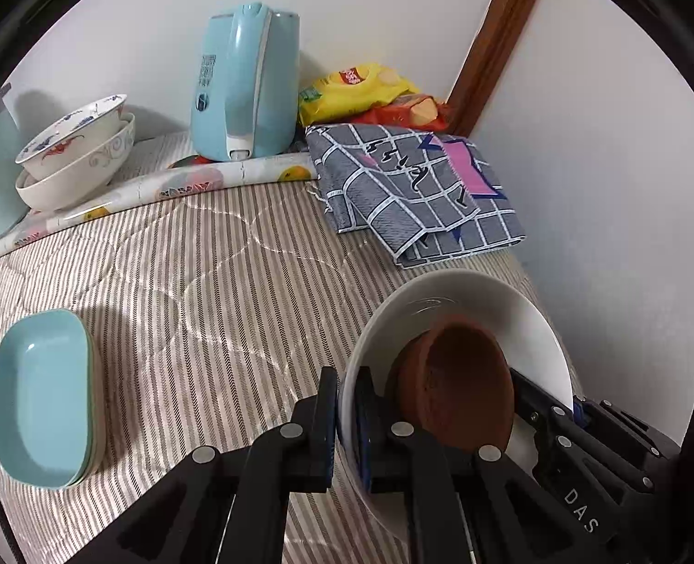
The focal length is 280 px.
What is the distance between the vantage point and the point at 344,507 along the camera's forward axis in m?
0.153

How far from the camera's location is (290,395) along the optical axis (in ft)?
0.636

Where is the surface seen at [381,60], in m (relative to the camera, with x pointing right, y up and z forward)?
(0.063, 0.402, 0.394)

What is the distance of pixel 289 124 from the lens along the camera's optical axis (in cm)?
32.4

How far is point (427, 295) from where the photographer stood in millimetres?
123

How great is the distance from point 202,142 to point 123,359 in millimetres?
269

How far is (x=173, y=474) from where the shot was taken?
5.0 cm

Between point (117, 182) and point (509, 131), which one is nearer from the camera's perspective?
point (117, 182)

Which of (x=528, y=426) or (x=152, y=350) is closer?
(x=528, y=426)

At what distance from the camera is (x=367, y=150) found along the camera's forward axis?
298 millimetres

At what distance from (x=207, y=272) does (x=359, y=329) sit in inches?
5.74

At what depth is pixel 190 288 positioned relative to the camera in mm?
220

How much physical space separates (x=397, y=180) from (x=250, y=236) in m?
0.170

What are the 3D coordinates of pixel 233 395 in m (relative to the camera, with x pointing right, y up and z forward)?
(-0.083, -0.082, 0.183)

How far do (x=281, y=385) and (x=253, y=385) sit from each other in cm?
2.1

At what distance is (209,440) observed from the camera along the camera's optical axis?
159 mm

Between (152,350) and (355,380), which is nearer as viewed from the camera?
(355,380)

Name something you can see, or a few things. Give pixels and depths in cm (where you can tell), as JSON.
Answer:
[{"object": "light blue electric kettle", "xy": [242, 84], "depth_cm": 19.6}, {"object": "folded grey checked cloth", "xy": [418, 190], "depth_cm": 31.3}, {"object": "striped quilted bed", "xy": [220, 277], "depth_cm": 23.4}, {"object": "stacked pale blue rectangular dishes", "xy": [38, 397]}, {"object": "wide white ceramic bowl", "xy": [464, 296], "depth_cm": 13.2}]
